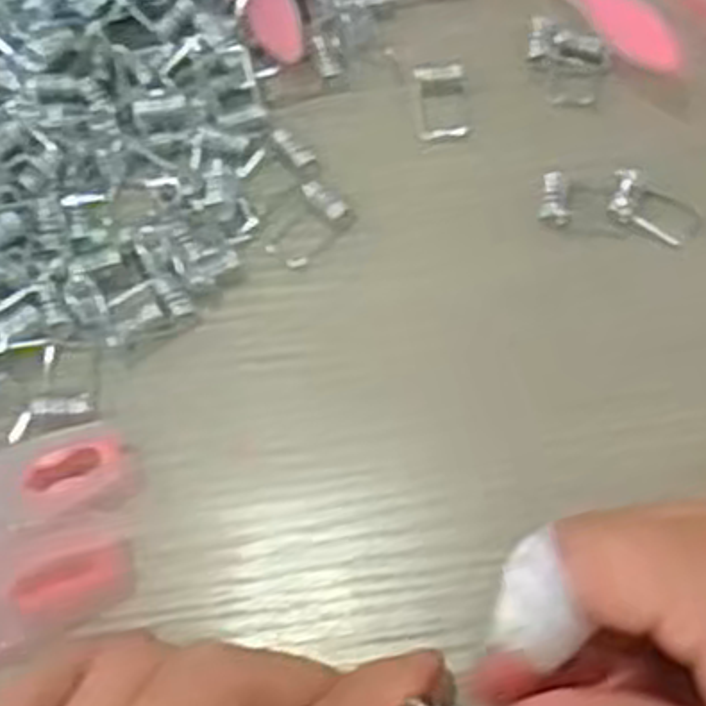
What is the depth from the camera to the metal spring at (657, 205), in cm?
34.8
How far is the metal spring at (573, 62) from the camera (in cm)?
37.2
